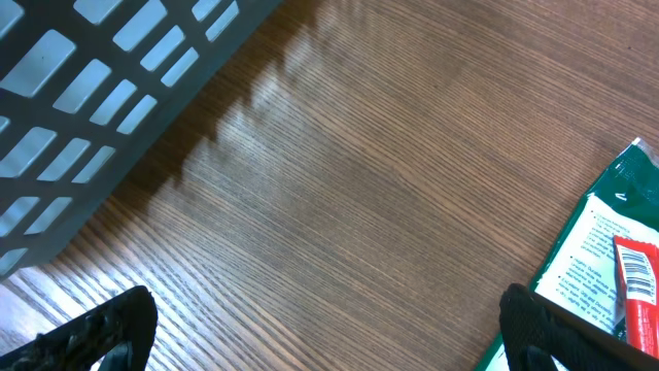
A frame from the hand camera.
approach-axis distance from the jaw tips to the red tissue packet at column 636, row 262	8.6 cm
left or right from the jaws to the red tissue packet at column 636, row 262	right
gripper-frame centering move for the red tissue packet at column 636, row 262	right: 18.2 cm; down: 5.5 cm
